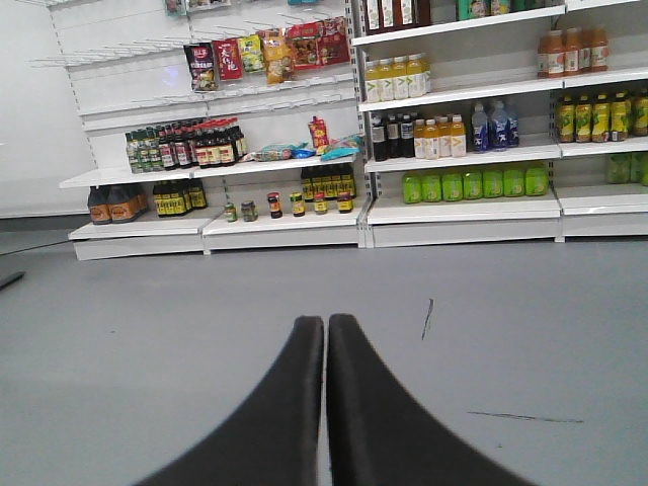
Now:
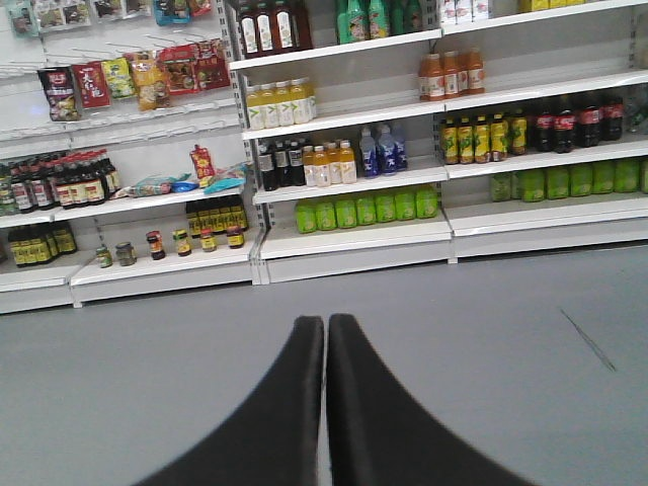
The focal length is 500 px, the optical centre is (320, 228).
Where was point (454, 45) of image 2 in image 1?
[577, 21]
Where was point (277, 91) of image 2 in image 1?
[395, 66]
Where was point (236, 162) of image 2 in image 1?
[349, 134]
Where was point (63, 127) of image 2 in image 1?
[202, 96]
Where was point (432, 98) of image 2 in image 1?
[551, 75]
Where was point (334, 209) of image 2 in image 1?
[441, 181]
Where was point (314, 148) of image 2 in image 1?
[426, 121]
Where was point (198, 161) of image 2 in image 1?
[315, 131]
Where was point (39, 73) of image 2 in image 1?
[185, 48]
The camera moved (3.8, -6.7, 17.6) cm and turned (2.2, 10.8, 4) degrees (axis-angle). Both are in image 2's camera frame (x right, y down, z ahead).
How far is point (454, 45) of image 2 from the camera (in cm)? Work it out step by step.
Match in image 1: (577, 21)
Lens distortion: small
Without the rotation = (577, 21) rotated by (-2.2, -10.8, -4) degrees = (452, 44)
Disparity in x = 452 − 454 = -2 px, too small to triangulate
Estimated depth ≈ 229.2 cm
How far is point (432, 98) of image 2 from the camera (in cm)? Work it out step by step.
Match in image 1: (551, 75)
Lens distortion: small
Without the rotation = (551, 75) rotated by (-2.2, -10.8, -4) degrees = (433, 93)
Disparity in y = 93 − 98 = -5 px, too small to triangulate
Estimated depth ≈ 222.1 cm
